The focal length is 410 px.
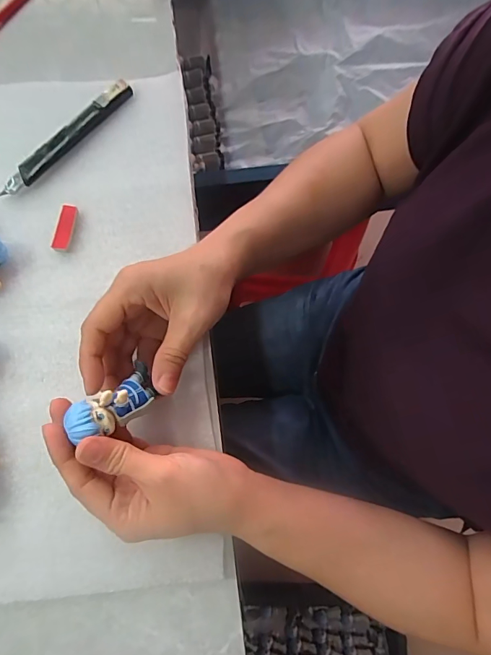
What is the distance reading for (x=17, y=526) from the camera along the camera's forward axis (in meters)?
0.264

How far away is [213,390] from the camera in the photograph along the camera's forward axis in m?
0.300

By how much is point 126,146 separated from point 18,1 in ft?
0.637

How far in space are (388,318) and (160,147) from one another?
0.774 feet

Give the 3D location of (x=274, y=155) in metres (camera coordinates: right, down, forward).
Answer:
(0.042, -0.246, 0.624)

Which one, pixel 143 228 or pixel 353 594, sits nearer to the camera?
pixel 353 594

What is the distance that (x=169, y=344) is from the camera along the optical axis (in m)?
0.262

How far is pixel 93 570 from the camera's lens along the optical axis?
25.1 cm

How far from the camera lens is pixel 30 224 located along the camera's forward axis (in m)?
0.334

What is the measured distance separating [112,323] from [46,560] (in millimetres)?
165

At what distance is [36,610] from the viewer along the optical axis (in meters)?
0.252

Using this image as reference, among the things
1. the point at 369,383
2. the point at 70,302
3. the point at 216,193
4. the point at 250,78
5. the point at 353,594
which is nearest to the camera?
the point at 353,594

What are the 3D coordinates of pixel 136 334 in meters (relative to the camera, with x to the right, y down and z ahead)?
(-0.076, 0.007, 0.286)

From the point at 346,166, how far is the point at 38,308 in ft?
0.909

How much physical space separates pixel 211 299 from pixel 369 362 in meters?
0.171

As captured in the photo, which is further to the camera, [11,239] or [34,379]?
[11,239]

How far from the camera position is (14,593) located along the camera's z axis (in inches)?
9.67

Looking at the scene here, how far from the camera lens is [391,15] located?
72.0cm

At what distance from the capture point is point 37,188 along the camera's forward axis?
338 millimetres

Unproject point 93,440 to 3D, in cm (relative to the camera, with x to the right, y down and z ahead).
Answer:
(-8.5, 6.4, 22.2)

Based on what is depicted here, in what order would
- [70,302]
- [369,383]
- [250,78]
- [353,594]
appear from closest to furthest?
[353,594]
[70,302]
[369,383]
[250,78]

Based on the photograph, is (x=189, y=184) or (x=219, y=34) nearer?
(x=189, y=184)

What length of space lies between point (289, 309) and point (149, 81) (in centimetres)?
29.1
